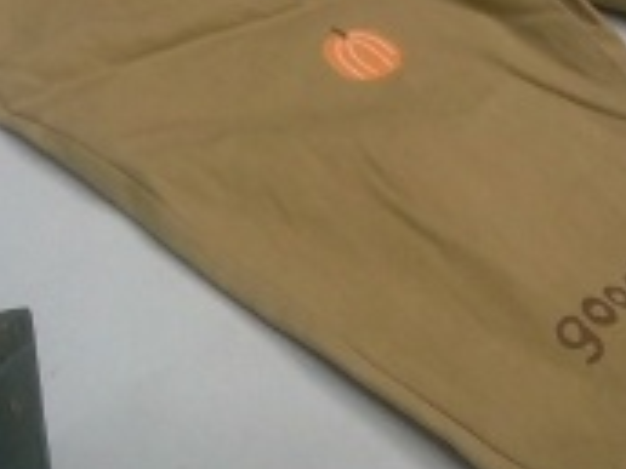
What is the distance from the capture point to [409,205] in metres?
0.213

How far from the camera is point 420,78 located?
10.12 inches

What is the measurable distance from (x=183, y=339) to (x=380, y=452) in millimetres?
50

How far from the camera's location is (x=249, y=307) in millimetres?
182

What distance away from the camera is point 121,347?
0.170 meters

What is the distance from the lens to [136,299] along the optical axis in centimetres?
18.0

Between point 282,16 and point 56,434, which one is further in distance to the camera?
point 282,16

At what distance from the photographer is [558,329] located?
18.7 centimetres

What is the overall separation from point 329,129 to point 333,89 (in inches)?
0.80

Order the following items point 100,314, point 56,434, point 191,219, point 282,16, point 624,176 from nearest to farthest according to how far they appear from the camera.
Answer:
point 56,434
point 100,314
point 191,219
point 624,176
point 282,16

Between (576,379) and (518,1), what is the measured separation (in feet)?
0.553

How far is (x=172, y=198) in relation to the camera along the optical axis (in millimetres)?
204

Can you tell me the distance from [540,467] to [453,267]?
0.057 metres

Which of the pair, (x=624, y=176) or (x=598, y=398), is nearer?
(x=598, y=398)

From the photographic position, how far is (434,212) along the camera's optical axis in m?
0.212

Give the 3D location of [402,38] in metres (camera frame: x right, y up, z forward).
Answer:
(0.030, 0.065, 0.272)

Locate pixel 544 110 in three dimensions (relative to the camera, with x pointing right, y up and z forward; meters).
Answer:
(0.074, 0.039, 0.253)

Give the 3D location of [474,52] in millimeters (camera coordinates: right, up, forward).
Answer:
(55, 61, 272)

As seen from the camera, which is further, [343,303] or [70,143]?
[70,143]

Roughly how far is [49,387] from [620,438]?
12.1 centimetres

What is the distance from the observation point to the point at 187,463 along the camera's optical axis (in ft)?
0.498

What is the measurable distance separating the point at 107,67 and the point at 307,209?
79mm

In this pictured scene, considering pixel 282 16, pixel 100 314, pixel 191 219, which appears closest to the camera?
pixel 100 314
